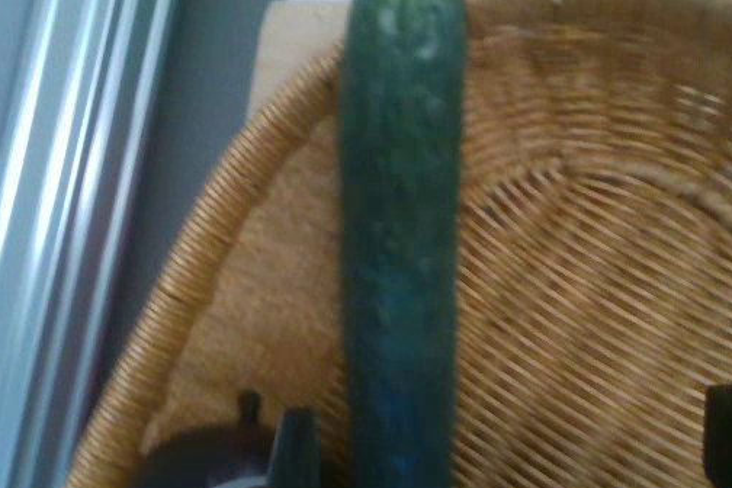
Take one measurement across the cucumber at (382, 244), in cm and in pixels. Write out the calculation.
Physical span ≈ 3.6 cm
Edges: (341, 243), (454, 246)
Apparent span = √((454 − 341)² + (246 − 243)²) = 113 px
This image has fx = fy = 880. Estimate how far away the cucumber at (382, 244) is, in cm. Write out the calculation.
Depth = focal length × physical span ÷ apparent span = 880 × 3.6 ÷ 113 = 28.0 cm
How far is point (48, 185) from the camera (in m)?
0.52
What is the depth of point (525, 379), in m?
0.33
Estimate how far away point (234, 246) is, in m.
0.33
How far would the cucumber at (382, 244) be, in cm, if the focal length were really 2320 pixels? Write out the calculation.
Depth = focal length × physical span ÷ apparent span = 2320 × 3.6 ÷ 113 = 73.9 cm
